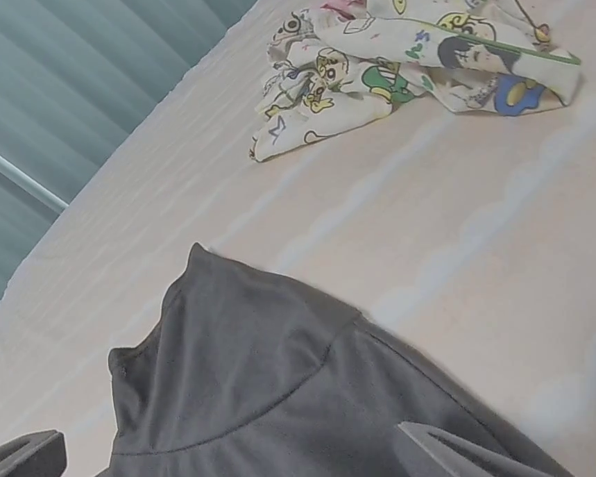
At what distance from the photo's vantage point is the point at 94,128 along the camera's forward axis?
1.319 m

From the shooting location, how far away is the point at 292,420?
151 mm

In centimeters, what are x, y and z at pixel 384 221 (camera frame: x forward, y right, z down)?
(20.2, 4.8, -1.0)

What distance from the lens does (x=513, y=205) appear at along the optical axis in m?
0.160

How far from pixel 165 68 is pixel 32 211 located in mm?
898

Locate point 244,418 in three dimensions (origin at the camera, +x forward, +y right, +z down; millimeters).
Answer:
(163, -23, 87)

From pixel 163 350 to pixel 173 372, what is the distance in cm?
2.5

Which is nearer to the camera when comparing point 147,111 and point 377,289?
point 377,289

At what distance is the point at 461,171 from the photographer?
0.190m

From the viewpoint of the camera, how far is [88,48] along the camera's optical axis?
1.154m

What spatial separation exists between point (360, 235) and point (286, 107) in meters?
0.193

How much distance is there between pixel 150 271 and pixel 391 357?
27.9cm

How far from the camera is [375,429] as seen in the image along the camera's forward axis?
5.12 inches

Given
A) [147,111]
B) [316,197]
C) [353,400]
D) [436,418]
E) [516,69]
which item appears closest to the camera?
[436,418]

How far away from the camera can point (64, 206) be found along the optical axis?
1.424 metres

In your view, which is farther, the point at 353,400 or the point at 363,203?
the point at 363,203

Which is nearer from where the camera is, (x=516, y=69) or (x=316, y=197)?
(x=516, y=69)

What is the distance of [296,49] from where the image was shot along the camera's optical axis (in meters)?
0.305

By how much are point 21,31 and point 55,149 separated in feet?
1.684

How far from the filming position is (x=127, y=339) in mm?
295

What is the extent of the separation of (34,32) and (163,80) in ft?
1.831

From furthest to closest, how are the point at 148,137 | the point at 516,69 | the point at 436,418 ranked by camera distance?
1. the point at 148,137
2. the point at 516,69
3. the point at 436,418

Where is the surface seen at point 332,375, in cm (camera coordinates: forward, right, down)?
(15.3, 1.6, 5.9)
